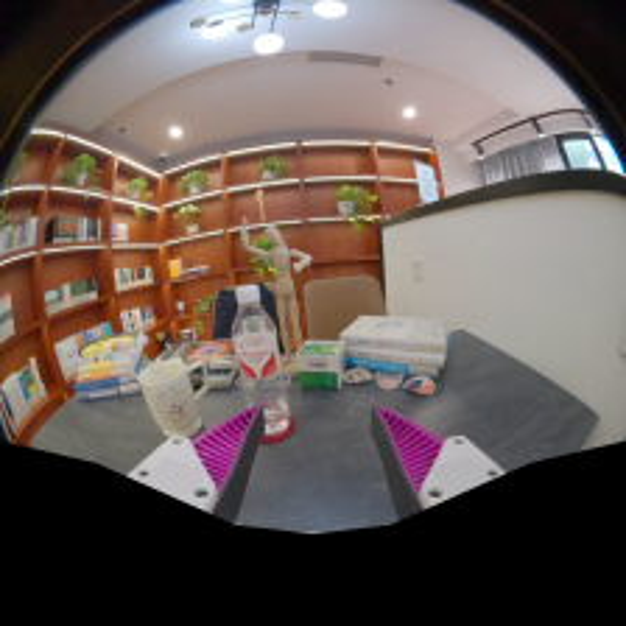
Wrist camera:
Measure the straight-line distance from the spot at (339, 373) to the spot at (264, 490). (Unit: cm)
Measured point to point, the spot at (339, 373) and the spot at (264, 490) are 27.5 cm apart.

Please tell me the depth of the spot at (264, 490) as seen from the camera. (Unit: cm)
From the lens, the spot at (264, 490) is about 23.5 cm away.

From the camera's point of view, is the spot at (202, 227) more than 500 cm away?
no

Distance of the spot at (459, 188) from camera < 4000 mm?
yes

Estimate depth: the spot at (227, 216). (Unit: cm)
From the lens, the spot at (227, 216) is about 222.0 cm away.

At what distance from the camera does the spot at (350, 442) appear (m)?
Looking through the camera, the spot at (350, 442) is about 0.316 m away.

